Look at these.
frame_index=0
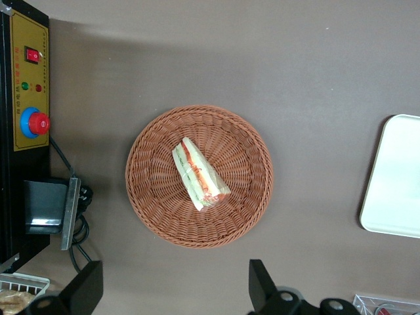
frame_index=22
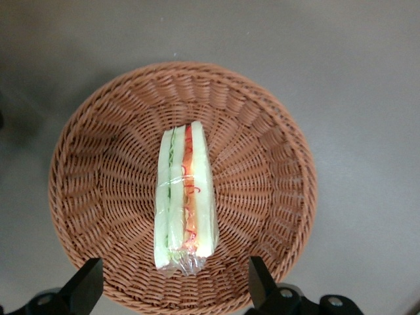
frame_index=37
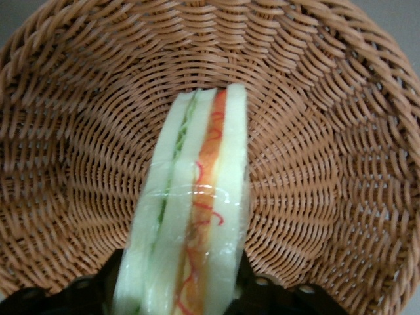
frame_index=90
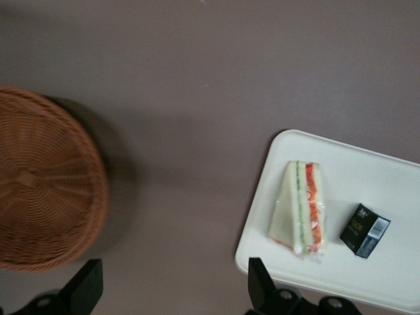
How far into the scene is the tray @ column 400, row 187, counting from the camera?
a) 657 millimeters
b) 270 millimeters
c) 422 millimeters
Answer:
c)
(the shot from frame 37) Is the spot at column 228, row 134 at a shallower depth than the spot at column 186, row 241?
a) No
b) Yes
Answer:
a)
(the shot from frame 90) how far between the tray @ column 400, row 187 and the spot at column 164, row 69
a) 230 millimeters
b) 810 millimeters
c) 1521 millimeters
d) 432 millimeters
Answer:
d)
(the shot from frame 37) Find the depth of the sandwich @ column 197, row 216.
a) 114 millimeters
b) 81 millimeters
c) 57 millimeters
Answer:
a)
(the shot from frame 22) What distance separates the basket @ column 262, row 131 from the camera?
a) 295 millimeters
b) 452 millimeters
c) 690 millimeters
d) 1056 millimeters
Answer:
a)
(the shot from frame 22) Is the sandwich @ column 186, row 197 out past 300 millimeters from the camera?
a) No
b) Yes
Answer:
a)
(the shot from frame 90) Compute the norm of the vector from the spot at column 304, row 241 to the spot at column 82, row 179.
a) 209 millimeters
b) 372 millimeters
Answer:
b)
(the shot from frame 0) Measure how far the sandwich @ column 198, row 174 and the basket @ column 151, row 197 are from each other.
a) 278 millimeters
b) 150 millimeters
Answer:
b)
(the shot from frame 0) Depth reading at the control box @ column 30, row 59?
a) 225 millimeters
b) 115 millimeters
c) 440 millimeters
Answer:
c)
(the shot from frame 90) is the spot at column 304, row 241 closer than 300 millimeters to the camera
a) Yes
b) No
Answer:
b)
